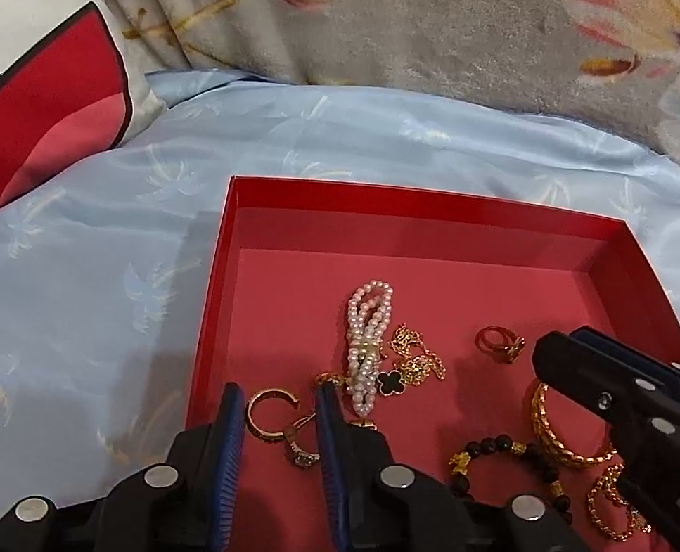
What's the depth of the spot at (185, 222) in this frame? 9.1 inches.
From the camera, how far is the spot at (69, 427)? 6.0 inches.
What's the depth of the spot at (527, 205) in this frame? 8.8 inches.
What is the true 3D distance from the spot at (527, 205) to the spot at (595, 251)? 2.9 inches.
Is the spot at (595, 251) at a shallower depth than the spot at (26, 91)? No.
